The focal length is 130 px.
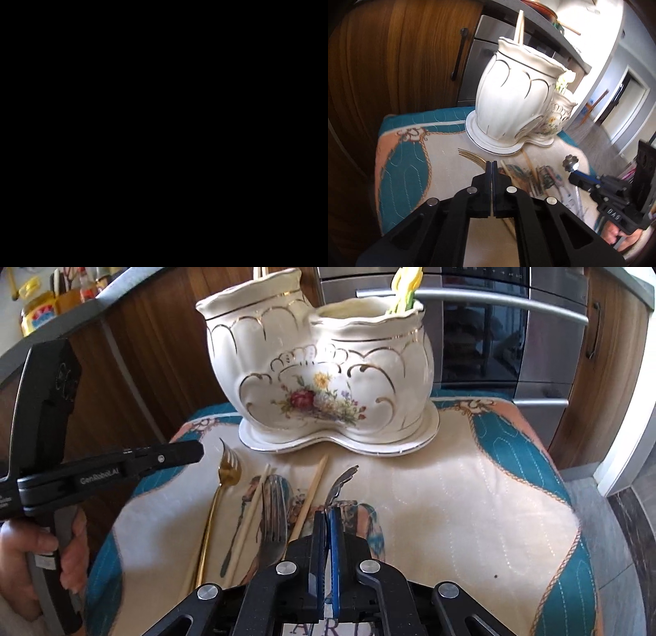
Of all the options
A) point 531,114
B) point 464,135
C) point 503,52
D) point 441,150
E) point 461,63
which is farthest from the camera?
point 461,63

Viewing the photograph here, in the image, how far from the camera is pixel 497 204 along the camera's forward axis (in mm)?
70

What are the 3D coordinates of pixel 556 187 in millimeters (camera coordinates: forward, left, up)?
(185, -116, -93)

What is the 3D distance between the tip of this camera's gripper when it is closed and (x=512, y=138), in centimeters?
5.5

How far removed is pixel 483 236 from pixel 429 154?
4.92 inches

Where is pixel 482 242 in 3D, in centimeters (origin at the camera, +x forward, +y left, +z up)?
(10.2, 0.9, -11.9)

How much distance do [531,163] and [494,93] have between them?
13.9cm

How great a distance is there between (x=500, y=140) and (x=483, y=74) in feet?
0.288

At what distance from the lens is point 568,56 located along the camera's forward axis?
0.519 metres

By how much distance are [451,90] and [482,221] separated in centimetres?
34.8

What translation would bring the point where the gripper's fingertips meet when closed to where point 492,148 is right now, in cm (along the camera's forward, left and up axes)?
(4.4, -0.4, 1.6)

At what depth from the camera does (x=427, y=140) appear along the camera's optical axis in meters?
0.167

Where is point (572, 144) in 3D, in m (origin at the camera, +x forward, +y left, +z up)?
(0.295, -0.227, -0.027)

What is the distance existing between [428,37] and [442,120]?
0.207 metres

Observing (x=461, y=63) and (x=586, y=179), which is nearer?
(x=586, y=179)

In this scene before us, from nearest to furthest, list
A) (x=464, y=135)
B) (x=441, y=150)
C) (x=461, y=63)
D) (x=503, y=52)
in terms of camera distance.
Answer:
1. (x=503, y=52)
2. (x=441, y=150)
3. (x=464, y=135)
4. (x=461, y=63)

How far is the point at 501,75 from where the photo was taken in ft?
0.372

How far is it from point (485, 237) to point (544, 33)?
58.8cm

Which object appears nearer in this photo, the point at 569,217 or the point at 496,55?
the point at 569,217

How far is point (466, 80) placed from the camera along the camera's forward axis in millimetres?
356

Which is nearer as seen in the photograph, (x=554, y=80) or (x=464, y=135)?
(x=554, y=80)

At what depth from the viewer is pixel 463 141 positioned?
19.1 centimetres

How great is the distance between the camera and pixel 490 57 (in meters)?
0.335

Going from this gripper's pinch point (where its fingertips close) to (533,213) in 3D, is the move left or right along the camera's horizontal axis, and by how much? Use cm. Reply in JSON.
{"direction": "right", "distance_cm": 2.4}

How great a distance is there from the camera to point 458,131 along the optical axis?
0.660 feet

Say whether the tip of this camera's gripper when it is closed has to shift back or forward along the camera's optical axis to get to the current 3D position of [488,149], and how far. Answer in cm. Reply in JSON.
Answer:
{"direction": "forward", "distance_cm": 4.2}

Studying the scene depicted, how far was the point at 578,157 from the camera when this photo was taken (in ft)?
0.873
